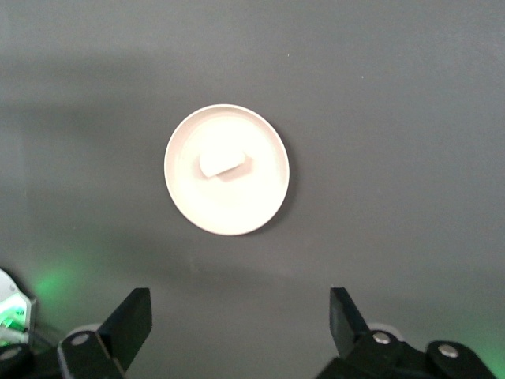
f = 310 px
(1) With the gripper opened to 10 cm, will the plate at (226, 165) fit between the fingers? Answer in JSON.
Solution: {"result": false}
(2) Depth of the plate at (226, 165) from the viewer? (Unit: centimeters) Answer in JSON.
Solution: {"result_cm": 44.8}
